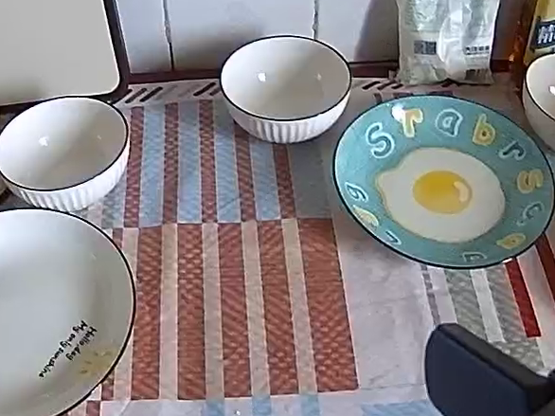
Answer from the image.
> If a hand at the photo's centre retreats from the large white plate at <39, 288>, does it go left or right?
right
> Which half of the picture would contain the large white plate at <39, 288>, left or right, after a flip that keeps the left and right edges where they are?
left
